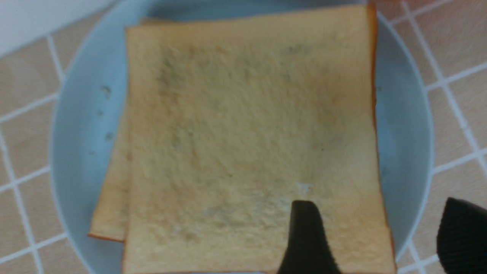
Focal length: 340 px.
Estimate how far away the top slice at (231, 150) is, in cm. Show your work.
Real size ≈ 12.3 cm
Endpoints: (111, 160), (376, 139)
Size in pixels = √((376 - 111)² + (160 - 139)²) = 266 px
Depth = focal length · real size / size in pixels = 340 · 12.3 / 266 = 15.7 cm
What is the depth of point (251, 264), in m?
0.145
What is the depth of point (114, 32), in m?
0.178
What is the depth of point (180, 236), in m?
0.151
